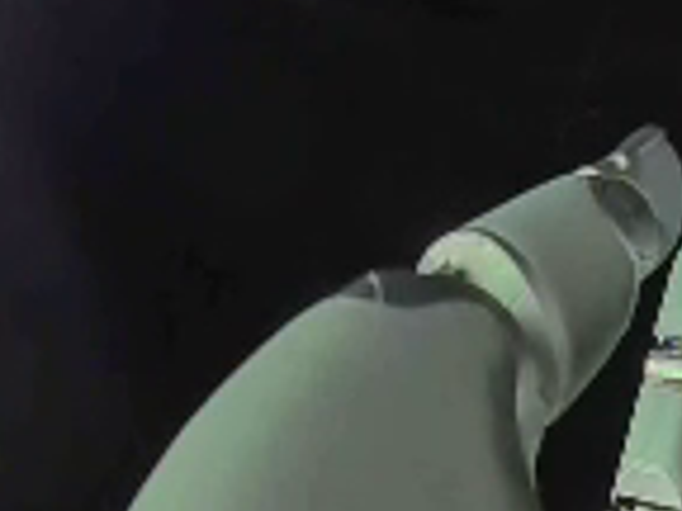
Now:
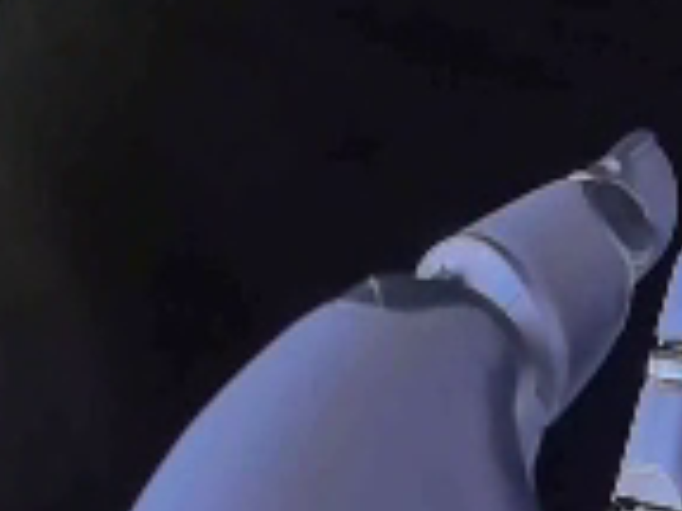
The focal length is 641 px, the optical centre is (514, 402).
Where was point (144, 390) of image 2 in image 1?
[154, 354]
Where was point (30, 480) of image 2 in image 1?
[42, 449]
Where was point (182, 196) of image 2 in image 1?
[188, 161]
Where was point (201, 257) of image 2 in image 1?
[208, 221]
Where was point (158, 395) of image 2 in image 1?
[168, 358]
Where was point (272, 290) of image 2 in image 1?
[280, 251]
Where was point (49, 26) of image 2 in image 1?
out of view
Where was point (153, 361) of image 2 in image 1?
[163, 326]
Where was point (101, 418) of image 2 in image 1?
[112, 384]
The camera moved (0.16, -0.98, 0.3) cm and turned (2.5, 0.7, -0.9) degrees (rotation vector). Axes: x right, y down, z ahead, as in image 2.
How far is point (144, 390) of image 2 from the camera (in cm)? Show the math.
In image 1: (154, 354)
Lens distortion: too large to triangulate
Estimated depth: about 67.2 cm
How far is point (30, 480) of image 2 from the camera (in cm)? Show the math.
In image 1: (42, 449)
Lens distortion: too large to triangulate
Estimated depth: about 66.1 cm
